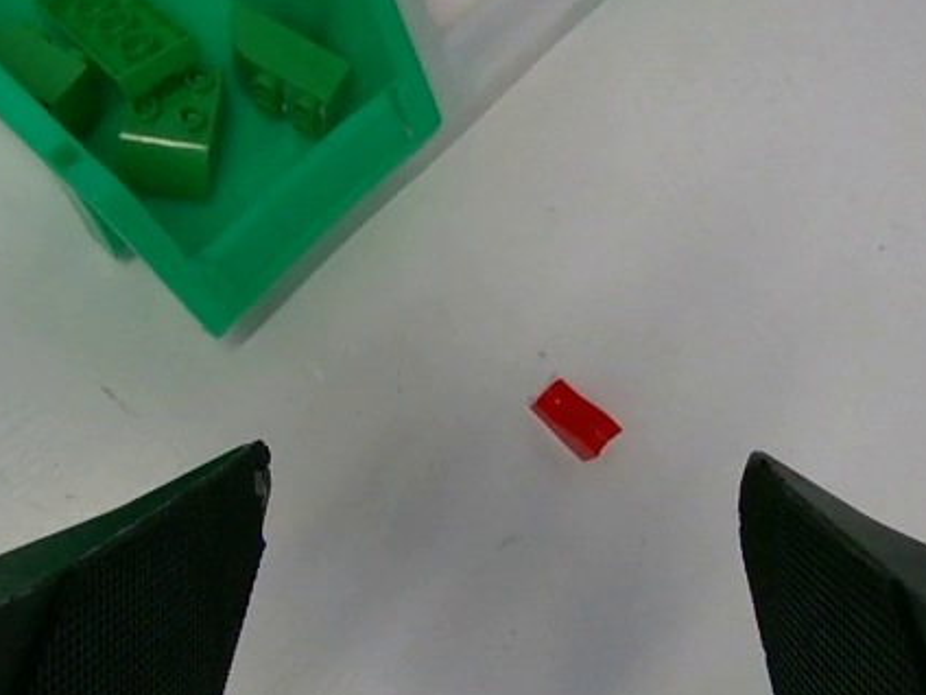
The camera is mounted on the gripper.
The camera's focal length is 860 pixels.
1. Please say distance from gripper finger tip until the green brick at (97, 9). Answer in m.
About 0.273 m from the green brick at (97, 9).
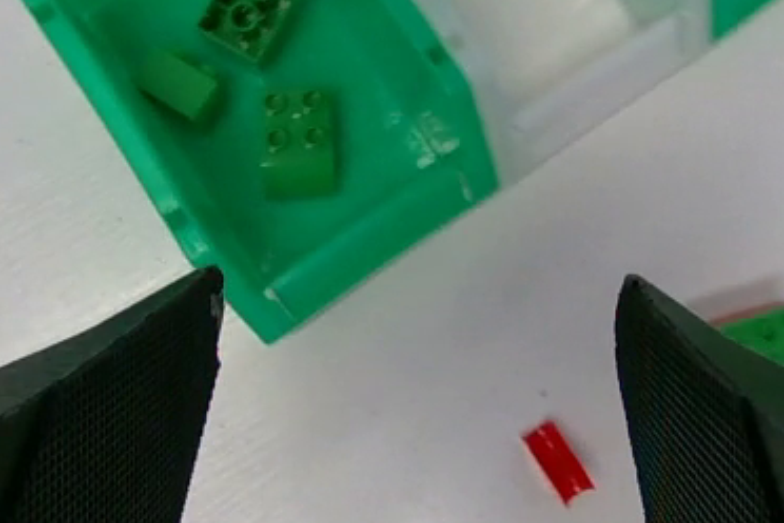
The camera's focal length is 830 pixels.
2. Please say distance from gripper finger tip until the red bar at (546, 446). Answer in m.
About 0.247 m from the red bar at (546, 446).
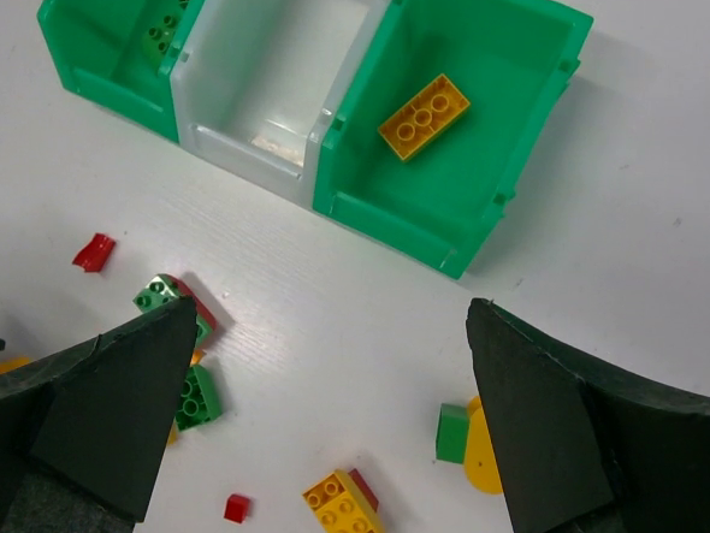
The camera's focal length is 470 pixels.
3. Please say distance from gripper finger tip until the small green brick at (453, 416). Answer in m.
About 0.225 m from the small green brick at (453, 416).
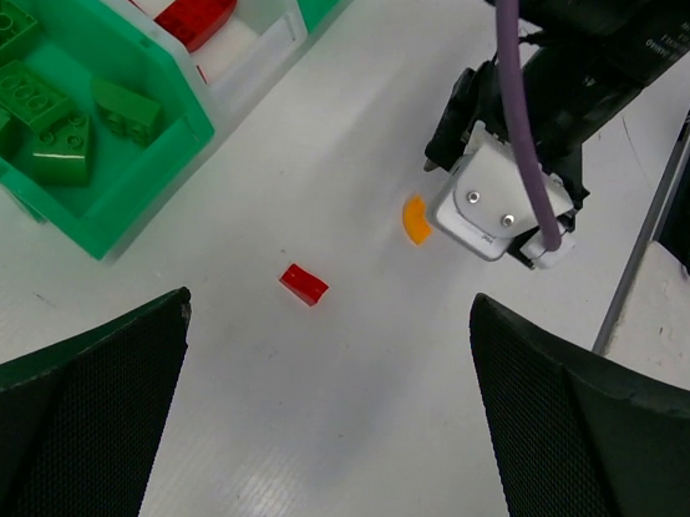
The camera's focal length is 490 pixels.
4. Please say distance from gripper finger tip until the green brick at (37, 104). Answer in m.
About 0.280 m from the green brick at (37, 104).
